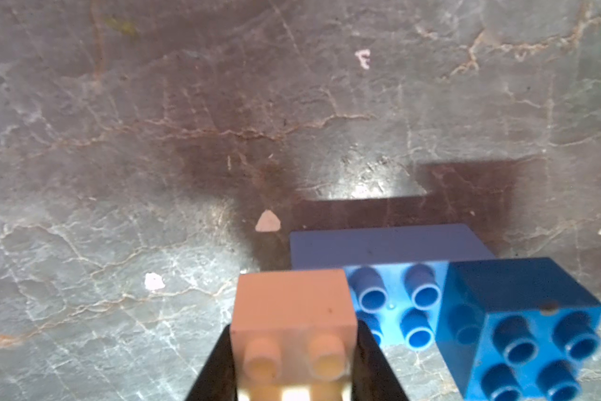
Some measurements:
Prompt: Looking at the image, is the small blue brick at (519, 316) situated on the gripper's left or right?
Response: right

